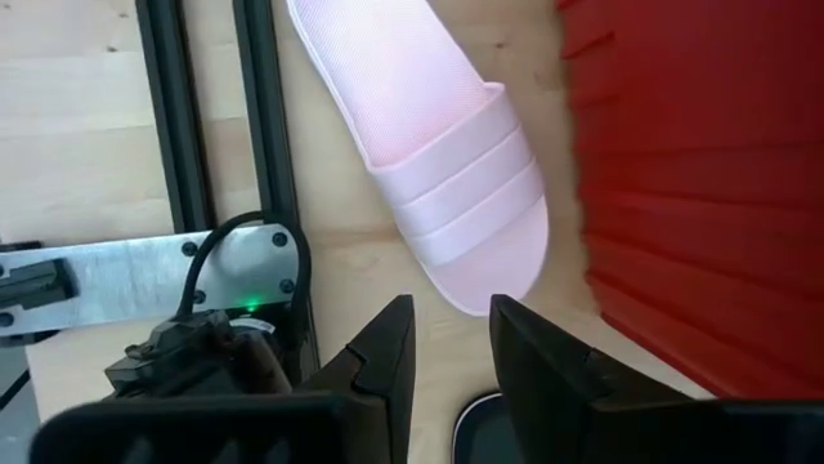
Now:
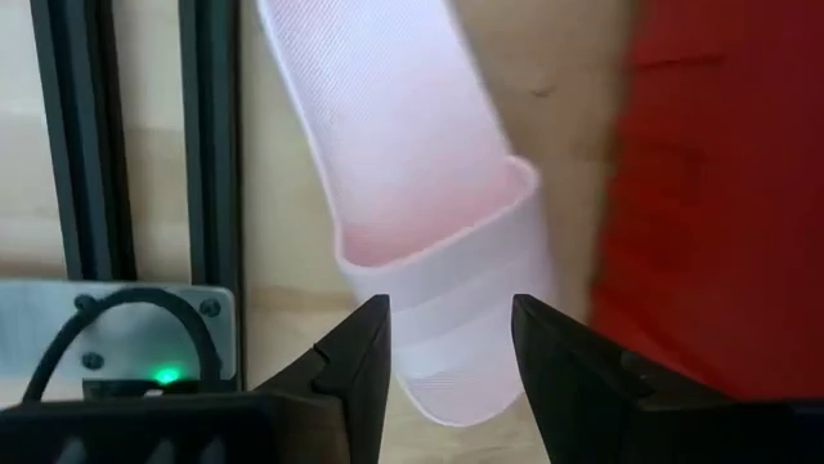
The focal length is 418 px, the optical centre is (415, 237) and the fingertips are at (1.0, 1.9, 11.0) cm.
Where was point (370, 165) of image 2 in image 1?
[375, 95]
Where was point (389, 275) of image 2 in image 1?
[404, 167]
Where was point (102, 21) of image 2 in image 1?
[185, 44]
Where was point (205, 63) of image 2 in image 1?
[256, 60]
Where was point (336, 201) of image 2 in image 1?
[356, 125]
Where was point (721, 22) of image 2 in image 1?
out of view
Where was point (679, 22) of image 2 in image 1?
out of view
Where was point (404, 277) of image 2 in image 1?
[416, 167]
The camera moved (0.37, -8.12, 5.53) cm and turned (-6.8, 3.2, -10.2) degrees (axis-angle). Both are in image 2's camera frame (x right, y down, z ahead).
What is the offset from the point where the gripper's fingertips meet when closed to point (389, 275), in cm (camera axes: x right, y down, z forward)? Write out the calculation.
In image 1: (404, 167)
Lens distortion: small
Corrected for the turn = (404, 167) rotated by (6.8, -3.2, 10.2) degrees = (398, 112)
Disparity in y = 112 - 275 = -163 px
Pixels from centre = 112 - 237 = -125 px
Depth = (focal length * move down - pixels from centre * move ahead) / disparity = (418 * (-8.12) - (-125) * 5.53) / (-163) = (-3394.16 - (-691.25)) / (-163) = -2702.91 / (-163) = 16.6 cm
Right of the camera = (x - centre x) * depth / focal length = (389 - 415) * 16.6 / 418 = -1.0 cm
Down from the camera = (y - centre y) * depth / focal length = (275 - 237) * 16.6 / 418 = 1.5 cm
From the fingertips = (right, down, depth) - fingertips = (-1.0, 1.5, 16.6) - (1.0, 1.9, 11.0) = (-2.0, -0.4, 5.6) cm
Between the fingers? no
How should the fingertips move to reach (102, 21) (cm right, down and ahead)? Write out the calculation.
In image 1: (185, 44)
Lens distortion: small
Corrected for the turn = (185, 44) rotated by (6.8, -3.2, 10.2) degrees = (182, -73)
Disparity in y = -73 - 21 = -94 px
Pixels from centre = -73 - 237 = -310 px
Depth = (focal length * move down - pixels from centre * move ahead) / disparity = (418 * (-8.12) - (-310) * 5.53) / (-94) = (-3394.16 - (-1714.3)) / (-94) = -1679.86 / (-94) = 17.9 cm
Right of the camera ~ -13.6 cm
Down from the camera ~ -9.4 cm
From the fingertips = (right, down, depth) - fingertips = (-13.6, -9.4, 17.9) - (1.0, 1.9, 11.0) = (-14.6, -11.3, 6.9) cm
Between the fingers? no
